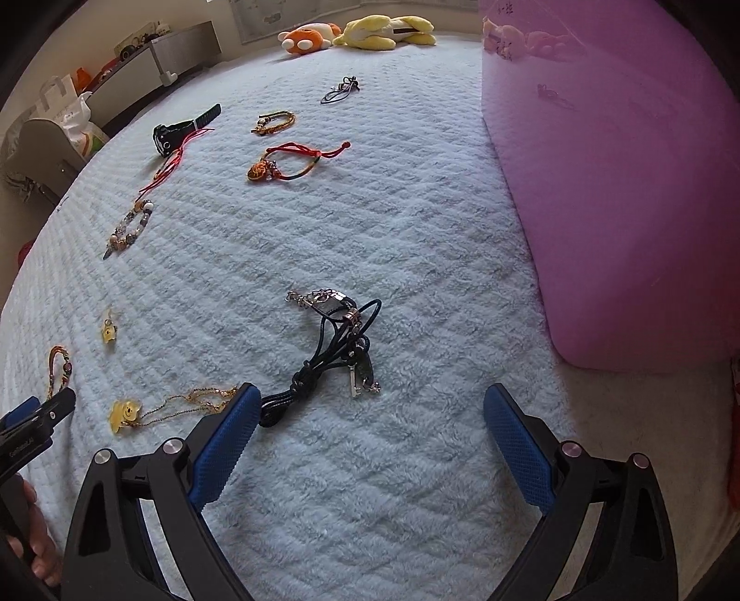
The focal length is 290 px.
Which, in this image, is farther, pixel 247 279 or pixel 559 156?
pixel 247 279

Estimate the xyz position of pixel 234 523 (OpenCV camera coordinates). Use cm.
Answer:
(-6.1, 9.2, 9.0)

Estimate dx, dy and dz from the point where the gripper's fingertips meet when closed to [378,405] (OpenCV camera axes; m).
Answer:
(0.002, 0.000, -0.015)

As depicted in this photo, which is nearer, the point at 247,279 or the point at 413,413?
the point at 413,413

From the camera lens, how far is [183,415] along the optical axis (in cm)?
11.7

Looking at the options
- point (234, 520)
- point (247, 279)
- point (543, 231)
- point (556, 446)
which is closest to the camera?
point (556, 446)

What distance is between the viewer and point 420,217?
160 millimetres

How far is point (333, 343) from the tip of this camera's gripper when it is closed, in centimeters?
3.0

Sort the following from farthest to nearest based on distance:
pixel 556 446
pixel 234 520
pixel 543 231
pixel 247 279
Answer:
1. pixel 247 279
2. pixel 543 231
3. pixel 234 520
4. pixel 556 446

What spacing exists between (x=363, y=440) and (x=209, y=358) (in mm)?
89

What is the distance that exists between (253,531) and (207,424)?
58 mm

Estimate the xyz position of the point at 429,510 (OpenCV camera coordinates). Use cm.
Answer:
(2.3, 7.6, 9.1)

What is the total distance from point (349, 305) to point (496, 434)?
0.09 m

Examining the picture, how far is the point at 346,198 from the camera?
0.17 metres

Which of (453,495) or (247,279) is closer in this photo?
(453,495)

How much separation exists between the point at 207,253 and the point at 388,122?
0.20 metres

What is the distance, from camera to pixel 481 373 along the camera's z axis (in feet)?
0.38

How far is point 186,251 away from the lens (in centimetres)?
16.9

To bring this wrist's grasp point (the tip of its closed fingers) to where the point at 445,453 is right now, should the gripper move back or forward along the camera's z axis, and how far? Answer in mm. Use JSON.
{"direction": "back", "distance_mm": 28}

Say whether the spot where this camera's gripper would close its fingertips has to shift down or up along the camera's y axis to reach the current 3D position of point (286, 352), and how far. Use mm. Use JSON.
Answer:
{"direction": "up", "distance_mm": 19}

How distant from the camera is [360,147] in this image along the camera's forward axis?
0.679 ft

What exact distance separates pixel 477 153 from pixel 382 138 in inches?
3.20

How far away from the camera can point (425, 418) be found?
0.11 m

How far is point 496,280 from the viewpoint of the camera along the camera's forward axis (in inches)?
5.40

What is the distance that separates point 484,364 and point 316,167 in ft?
0.60

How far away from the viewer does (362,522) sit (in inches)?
3.57

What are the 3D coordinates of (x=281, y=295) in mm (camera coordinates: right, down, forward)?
(-47, -11, 143)
